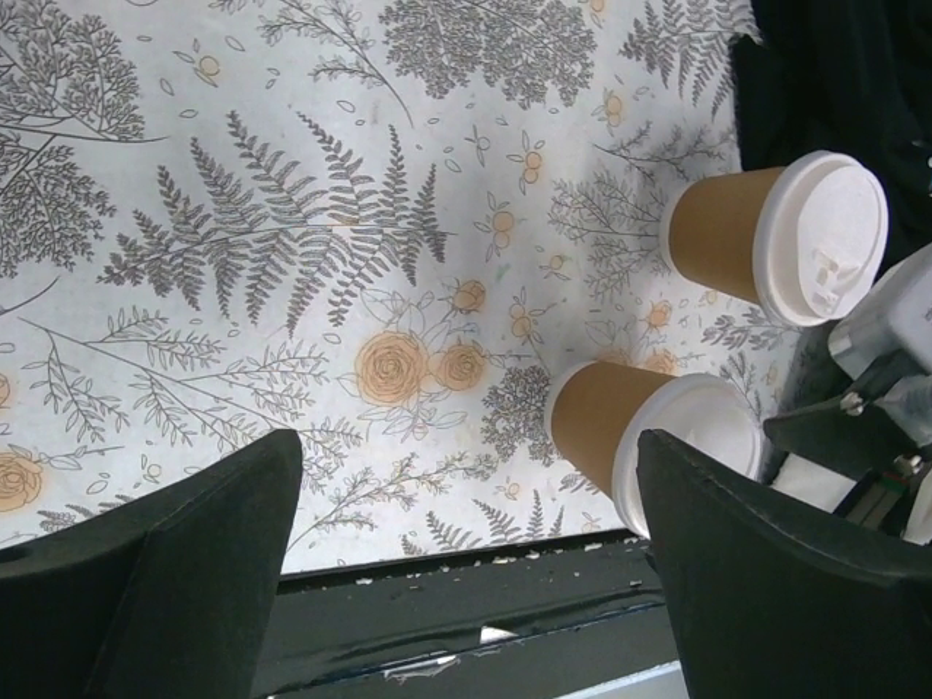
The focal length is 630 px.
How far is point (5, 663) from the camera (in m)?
0.06
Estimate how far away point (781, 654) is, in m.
0.08
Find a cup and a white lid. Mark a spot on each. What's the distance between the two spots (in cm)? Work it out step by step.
Cup: pixel (772, 232), depth ≈ 30.6 cm
White lid: pixel (820, 242), depth ≈ 31.5 cm
Offset across the image ≈ 2.9 cm
Depth offset = 31.5 - 30.6 = 0.9 cm
Distance = √(offset across the image² + depth offset²) = √(2.9² + 0.9²) = 3.0 cm
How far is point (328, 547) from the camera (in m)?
0.34
